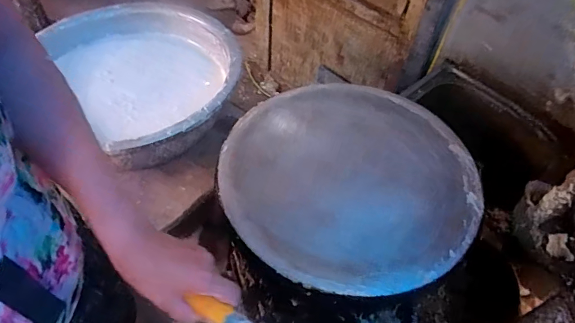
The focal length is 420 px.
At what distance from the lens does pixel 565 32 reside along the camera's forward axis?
3.096ft

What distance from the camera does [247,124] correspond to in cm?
66.3

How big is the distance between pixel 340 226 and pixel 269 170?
0.131m

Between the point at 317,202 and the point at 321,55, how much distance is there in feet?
3.744

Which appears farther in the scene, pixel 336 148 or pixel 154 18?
pixel 154 18

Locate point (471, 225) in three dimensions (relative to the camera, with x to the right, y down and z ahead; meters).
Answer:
(0.250, 0.087, 0.566)

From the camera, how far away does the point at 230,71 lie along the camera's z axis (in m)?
0.891

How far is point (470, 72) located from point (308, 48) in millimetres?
686

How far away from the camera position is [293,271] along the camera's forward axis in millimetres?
516

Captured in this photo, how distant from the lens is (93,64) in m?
0.984

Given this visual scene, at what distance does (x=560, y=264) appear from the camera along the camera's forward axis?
1.953 ft

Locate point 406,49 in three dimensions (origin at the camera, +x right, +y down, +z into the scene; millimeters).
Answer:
(390, -368, 1363)

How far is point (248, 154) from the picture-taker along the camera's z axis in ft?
2.041

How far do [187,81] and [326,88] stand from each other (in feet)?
1.345

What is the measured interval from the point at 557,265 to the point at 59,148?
65.6 centimetres

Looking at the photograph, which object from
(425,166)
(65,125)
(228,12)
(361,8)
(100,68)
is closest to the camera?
(65,125)

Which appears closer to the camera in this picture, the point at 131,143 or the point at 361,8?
the point at 131,143

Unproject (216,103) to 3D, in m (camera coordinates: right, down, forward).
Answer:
(-0.140, -0.116, 0.826)

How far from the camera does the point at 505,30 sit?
1018mm

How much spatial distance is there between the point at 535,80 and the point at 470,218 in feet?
2.181

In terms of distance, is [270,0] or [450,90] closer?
[450,90]

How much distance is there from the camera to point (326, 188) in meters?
0.581

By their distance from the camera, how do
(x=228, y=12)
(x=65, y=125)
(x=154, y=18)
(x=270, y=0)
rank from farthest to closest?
(x=228, y=12) > (x=270, y=0) > (x=154, y=18) > (x=65, y=125)
